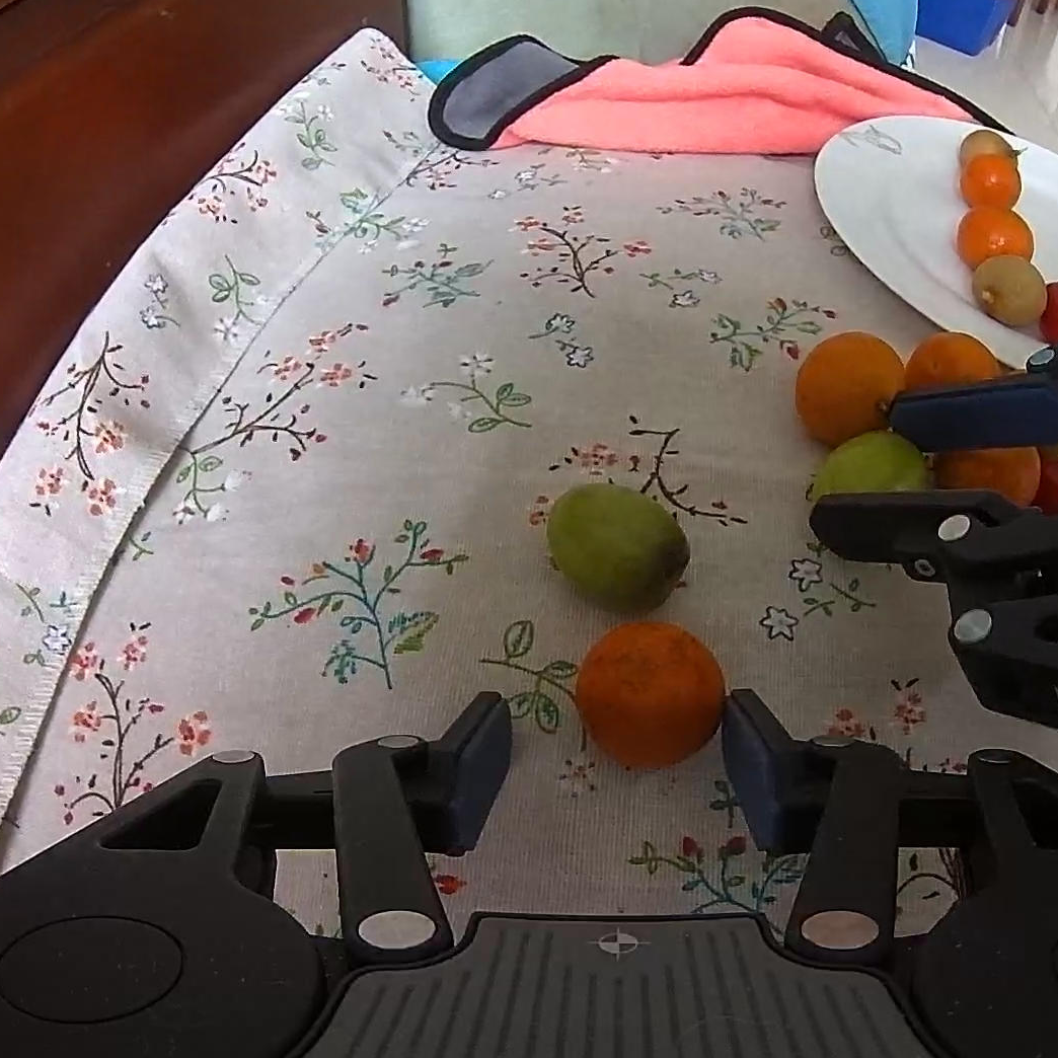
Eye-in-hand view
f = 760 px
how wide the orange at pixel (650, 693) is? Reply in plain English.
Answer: The orange at pixel (650, 693) measures 0.030 m across.
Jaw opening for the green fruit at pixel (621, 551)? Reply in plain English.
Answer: The width across the green fruit at pixel (621, 551) works out to 0.035 m.
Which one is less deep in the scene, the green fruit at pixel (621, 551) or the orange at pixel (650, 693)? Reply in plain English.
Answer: Looking at the green fruit at pixel (621, 551) and the orange at pixel (650, 693), what sits nearer the lens is the orange.
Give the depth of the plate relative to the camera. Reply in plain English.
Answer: The camera sees the plate at a depth of 0.304 m.
